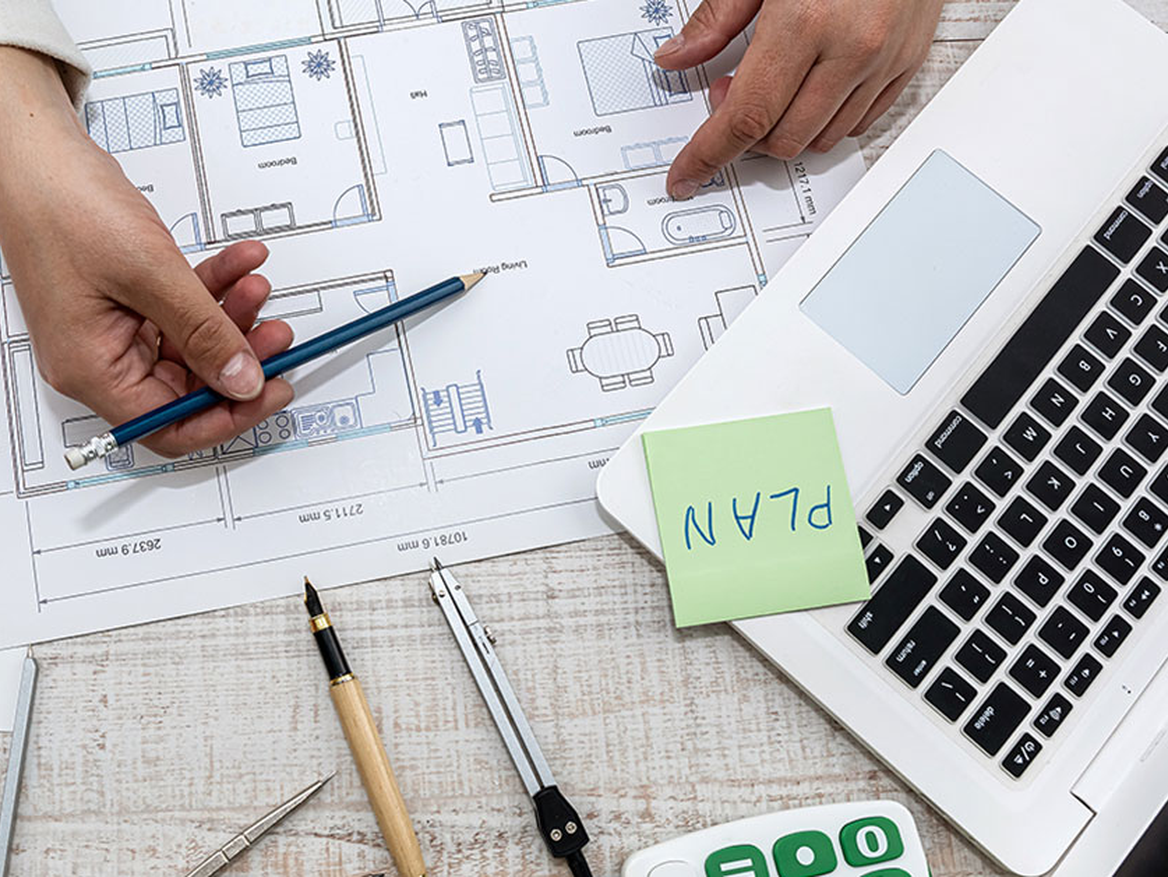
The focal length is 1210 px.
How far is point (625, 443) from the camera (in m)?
0.48
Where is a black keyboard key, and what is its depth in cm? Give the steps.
Location: (1040, 337)
Endpoints: (977, 416), (1104, 256)
Apparent size = sqrt((1104 - 977)**2 + (416 - 256)**2) = 204 px
Real size ~ 8.2 cm
Distance = focal length * real size / apparent size = 1210 * 8.2 / 204 = 48.6 cm
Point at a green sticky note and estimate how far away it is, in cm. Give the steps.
Location: (754, 517)
Endpoints: (644, 433), (864, 599)
Apparent size = sqrt((864 - 644)**2 + (599 - 433)**2) = 276 px
Real size ~ 10.9 cm
Distance = focal length * real size / apparent size = 1210 * 10.9 / 276 = 47.8 cm
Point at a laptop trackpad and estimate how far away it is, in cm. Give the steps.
Location: (920, 270)
Endpoints: (850, 351), (994, 190)
Apparent size = sqrt((994 - 850)**2 + (351 - 190)**2) = 216 px
Real size ~ 8.8 cm
Distance = focal length * real size / apparent size = 1210 * 8.8 / 216 = 49.3 cm
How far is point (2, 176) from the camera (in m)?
0.48
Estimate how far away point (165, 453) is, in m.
0.49
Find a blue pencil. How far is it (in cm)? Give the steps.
Location: (270, 369)
Endpoints: (66, 460), (482, 273)
Apparent size = sqrt((482 - 66)**2 + (460 - 273)**2) = 456 px
Real size ~ 18.2 cm
Distance = focal length * real size / apparent size = 1210 * 18.2 / 456 = 48.3 cm
